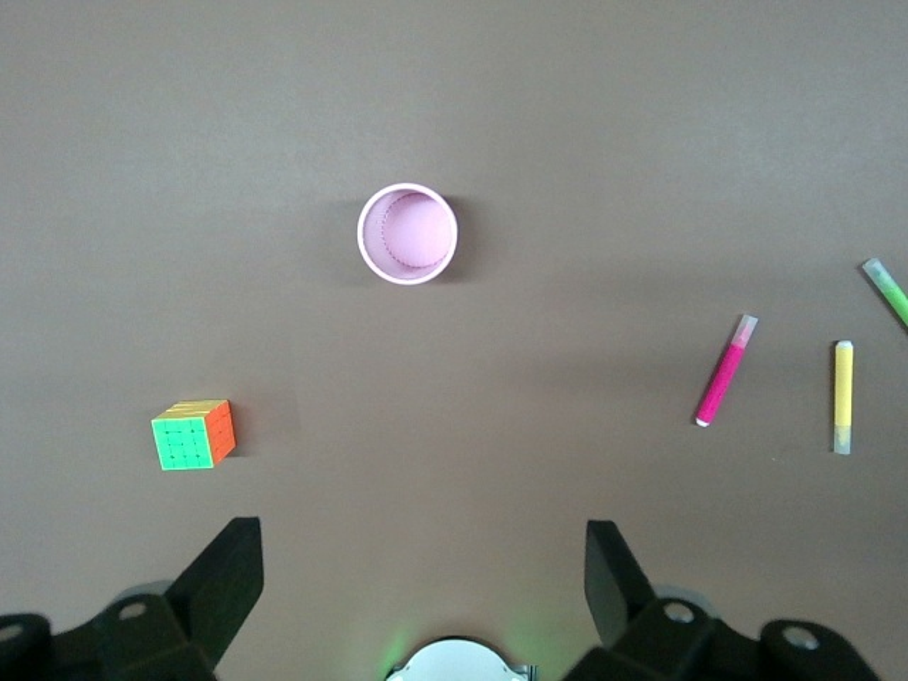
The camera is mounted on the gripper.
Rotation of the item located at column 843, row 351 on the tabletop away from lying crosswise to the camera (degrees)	82
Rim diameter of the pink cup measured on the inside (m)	0.081
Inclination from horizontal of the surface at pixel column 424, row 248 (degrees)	3
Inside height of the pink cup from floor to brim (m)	0.093
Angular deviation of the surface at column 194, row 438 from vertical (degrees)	90
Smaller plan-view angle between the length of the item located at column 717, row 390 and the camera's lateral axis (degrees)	71
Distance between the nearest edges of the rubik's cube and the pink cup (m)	0.246
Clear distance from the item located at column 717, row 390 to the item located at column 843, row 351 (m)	0.091
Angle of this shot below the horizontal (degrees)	77
